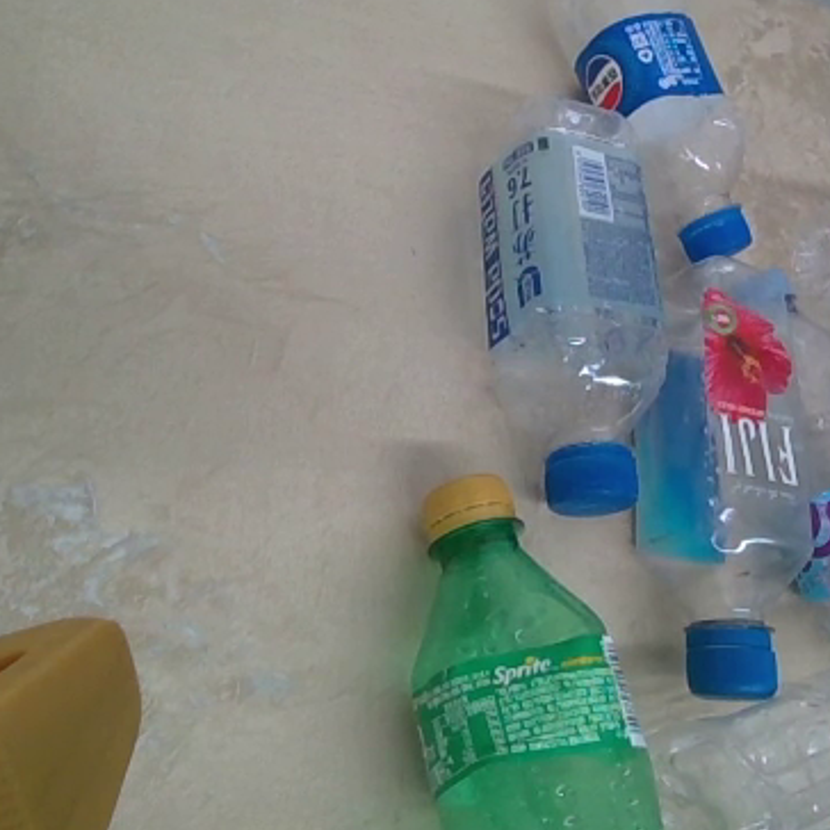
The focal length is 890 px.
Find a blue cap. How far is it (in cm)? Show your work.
Location: (589, 477)
Endpoints: (546, 479), (637, 479)
Size in pixels = 637 − 546 = 91 px
True size ≈ 3.2 cm
Distance = focal length × true size / size in pixels = 890 × 3.2 / 91 = 31.3 cm
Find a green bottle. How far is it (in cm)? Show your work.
Location: (539, 767)
Endpoints: (416, 714), (617, 664)
Size in pixels = √((617 − 416)² + (714 − 664)²) = 207 px
True size ≈ 5.9 cm
Distance = focal length × true size / size in pixels = 890 × 5.9 / 207 = 25.4 cm
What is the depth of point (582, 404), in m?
0.32
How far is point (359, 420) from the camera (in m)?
0.31
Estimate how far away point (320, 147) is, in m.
0.35
